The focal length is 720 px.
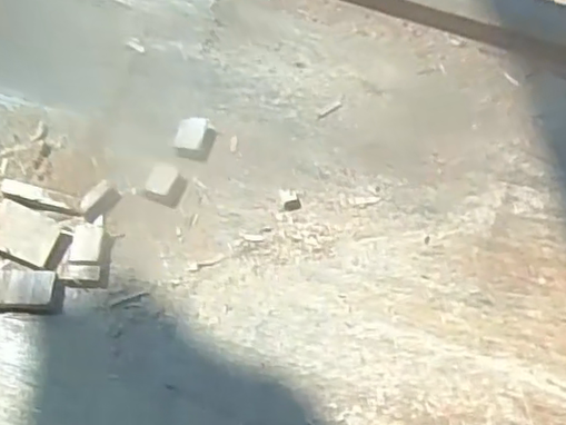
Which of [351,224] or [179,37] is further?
[179,37]

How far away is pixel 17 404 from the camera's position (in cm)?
31.7

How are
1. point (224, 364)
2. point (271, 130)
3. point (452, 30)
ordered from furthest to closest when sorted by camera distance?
point (452, 30) → point (271, 130) → point (224, 364)

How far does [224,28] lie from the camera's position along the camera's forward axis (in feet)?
1.302

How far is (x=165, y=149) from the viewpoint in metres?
0.362

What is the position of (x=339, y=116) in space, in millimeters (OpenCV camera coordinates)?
(29, -49, 372)

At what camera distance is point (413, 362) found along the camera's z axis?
1.068 ft

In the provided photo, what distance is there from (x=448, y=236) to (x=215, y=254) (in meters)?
0.111

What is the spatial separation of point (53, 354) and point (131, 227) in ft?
0.227

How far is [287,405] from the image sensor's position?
1.040 ft

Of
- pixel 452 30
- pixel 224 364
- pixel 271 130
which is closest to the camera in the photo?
pixel 224 364

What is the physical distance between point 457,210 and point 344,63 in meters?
0.099

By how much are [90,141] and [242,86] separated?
84 millimetres

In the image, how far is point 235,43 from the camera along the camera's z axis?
391mm

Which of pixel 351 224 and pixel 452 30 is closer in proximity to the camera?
pixel 351 224

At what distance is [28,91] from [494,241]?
0.826 ft

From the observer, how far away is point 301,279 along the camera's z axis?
0.339 meters

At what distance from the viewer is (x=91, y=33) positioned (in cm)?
39.3

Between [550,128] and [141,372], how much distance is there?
0.234 metres

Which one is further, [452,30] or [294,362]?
[452,30]

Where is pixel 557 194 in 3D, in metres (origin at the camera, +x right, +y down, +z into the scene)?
(0.133, -0.009, 0.358)

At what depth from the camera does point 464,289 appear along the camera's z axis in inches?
13.31

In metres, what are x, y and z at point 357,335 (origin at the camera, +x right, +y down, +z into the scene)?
(0.034, 0.056, 0.329)
